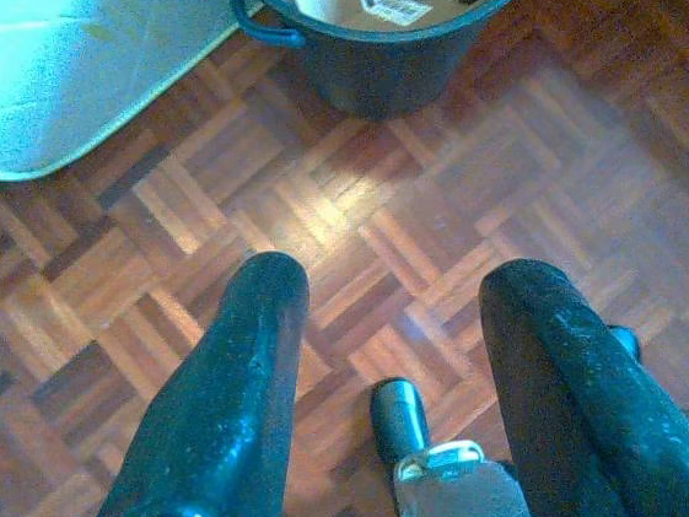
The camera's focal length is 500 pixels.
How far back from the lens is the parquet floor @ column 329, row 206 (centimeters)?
67.6

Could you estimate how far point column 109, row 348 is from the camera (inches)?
26.6

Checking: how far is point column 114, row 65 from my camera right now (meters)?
0.570

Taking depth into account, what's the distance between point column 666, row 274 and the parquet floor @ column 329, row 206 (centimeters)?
45.6

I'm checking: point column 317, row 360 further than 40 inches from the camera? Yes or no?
no

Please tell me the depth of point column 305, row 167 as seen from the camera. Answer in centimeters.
68.1

